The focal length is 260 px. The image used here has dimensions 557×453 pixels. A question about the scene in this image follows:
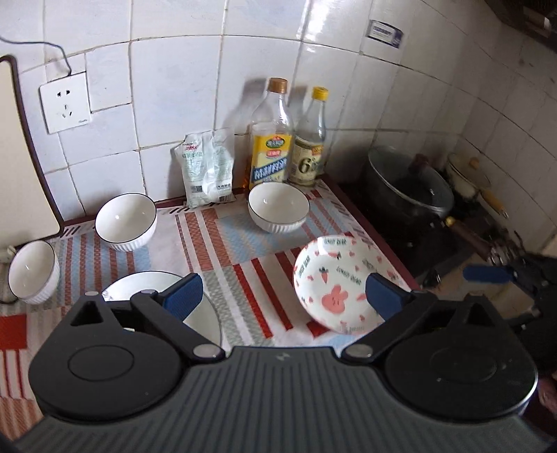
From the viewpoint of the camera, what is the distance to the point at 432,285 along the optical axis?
1.875ft

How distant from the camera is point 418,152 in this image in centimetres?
84.9

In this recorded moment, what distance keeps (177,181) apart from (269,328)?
345mm

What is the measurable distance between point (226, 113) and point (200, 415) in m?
0.489

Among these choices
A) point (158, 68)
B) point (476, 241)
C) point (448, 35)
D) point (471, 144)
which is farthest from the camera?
point (471, 144)

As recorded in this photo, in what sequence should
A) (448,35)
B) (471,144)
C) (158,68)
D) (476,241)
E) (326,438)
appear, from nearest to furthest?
(326,438) < (158,68) < (476,241) < (448,35) < (471,144)

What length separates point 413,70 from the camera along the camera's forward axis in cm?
56.0

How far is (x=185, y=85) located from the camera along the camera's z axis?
14.91 inches

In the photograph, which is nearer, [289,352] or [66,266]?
[289,352]

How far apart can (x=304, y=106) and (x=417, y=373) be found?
1.794 ft

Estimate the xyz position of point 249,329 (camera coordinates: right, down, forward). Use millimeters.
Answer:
(-48, 159, 365)

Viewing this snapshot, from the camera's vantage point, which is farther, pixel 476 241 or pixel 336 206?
pixel 336 206

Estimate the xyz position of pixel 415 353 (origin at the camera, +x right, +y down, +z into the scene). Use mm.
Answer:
(36, 35, 56)

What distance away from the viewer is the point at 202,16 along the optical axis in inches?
11.84

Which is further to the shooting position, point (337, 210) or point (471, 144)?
point (471, 144)

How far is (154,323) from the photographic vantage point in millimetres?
73

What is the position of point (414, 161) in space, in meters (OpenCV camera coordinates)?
(0.321, -0.147, 0.563)

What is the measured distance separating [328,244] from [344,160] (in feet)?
1.037

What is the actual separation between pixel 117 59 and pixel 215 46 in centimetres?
16.3

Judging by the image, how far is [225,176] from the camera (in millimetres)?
504

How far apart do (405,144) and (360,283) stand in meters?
0.562

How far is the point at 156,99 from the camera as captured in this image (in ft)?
1.213

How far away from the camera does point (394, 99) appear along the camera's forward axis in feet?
2.002
